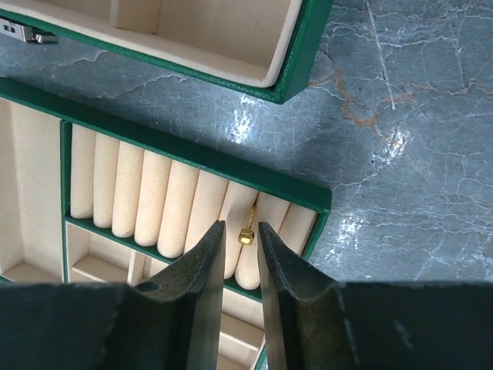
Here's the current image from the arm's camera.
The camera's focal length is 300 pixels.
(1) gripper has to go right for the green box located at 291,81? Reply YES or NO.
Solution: YES
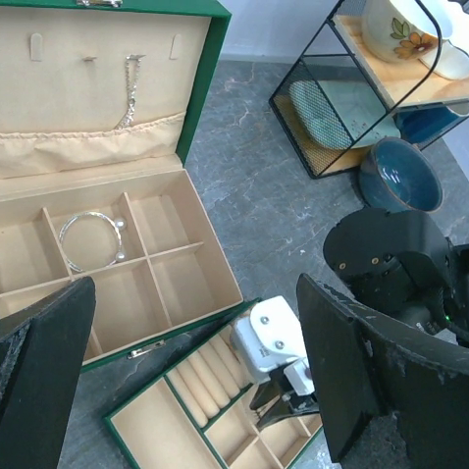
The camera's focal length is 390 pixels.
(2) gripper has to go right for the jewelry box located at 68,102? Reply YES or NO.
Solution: NO
